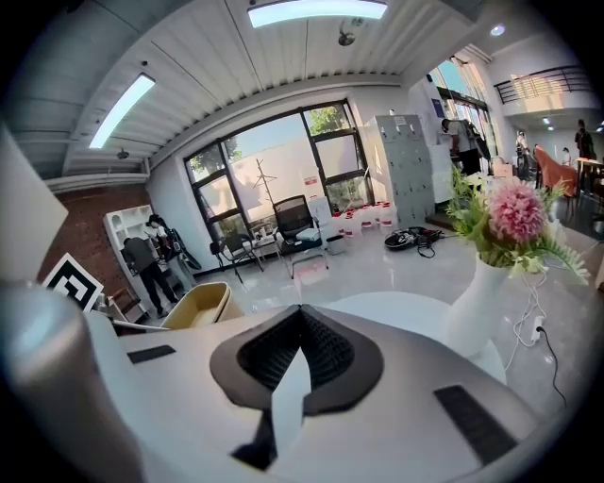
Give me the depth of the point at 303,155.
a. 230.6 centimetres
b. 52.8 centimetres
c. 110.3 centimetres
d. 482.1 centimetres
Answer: a
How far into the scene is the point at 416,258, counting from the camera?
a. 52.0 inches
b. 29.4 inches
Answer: a
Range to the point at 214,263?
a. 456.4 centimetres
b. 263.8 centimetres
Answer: b
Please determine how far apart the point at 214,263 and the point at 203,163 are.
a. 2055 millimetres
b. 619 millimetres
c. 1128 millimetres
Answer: a
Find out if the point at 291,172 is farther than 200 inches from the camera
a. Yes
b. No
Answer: b
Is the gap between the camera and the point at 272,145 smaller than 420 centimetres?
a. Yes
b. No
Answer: a
